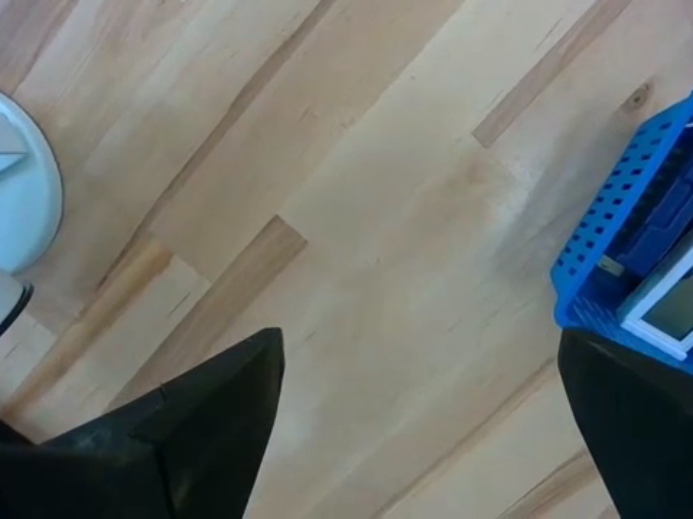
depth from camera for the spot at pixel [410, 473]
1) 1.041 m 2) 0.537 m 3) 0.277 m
3
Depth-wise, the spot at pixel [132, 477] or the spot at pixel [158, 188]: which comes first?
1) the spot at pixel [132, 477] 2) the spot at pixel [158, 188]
1
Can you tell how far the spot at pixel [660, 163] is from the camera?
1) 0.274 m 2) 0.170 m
2
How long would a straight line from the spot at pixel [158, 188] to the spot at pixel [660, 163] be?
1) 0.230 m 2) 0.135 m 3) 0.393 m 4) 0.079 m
1
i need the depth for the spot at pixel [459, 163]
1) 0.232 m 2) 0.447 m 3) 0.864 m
1
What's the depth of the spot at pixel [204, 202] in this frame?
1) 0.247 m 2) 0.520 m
1
